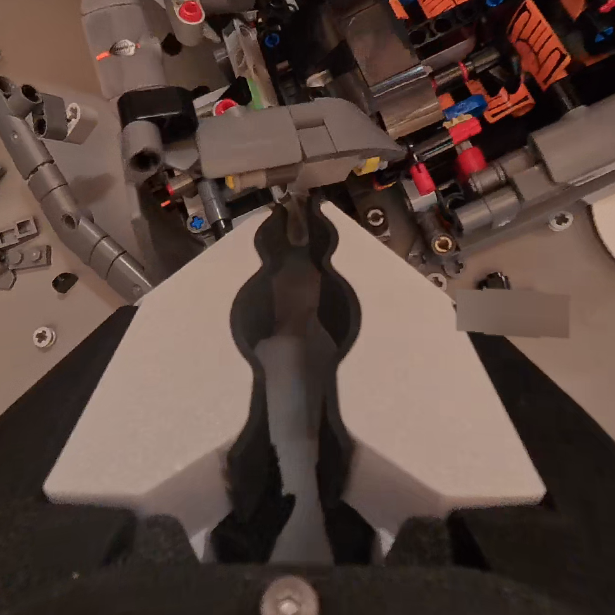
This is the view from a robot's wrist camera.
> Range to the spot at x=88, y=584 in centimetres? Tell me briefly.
Approximately 5.4cm.
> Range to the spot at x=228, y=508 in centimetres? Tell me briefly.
Approximately 7.8cm.
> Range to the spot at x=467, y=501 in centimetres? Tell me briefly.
Approximately 6.6cm.
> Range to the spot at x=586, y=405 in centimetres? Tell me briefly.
Approximately 16.5cm.
